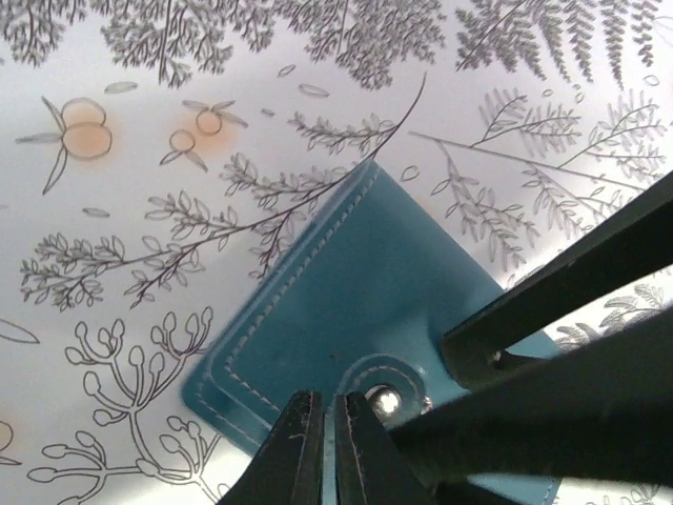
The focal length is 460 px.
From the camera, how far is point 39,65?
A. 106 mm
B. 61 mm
A
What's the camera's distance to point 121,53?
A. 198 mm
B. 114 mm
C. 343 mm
B
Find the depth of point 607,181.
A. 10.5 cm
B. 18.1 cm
B
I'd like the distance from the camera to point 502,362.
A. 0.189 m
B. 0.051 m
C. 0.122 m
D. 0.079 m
C
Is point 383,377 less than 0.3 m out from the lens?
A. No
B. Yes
B
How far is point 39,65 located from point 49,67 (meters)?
0.002 m
